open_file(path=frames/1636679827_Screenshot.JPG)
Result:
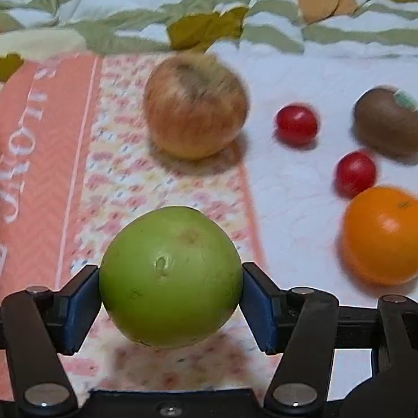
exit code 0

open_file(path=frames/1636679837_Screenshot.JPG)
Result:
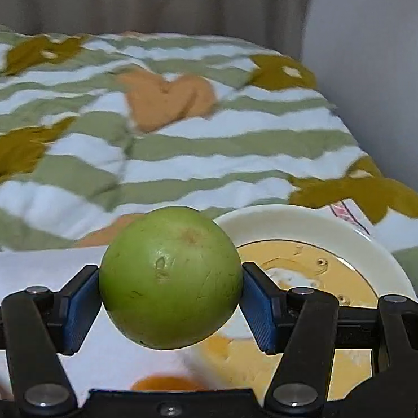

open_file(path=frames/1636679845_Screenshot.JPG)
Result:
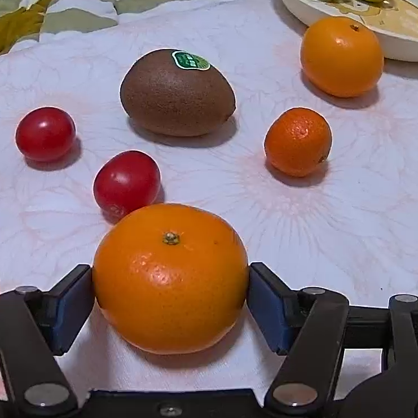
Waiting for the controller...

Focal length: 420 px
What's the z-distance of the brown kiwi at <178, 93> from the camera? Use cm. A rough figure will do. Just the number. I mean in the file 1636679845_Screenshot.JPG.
22
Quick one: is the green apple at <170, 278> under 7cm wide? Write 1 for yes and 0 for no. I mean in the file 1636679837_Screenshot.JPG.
1
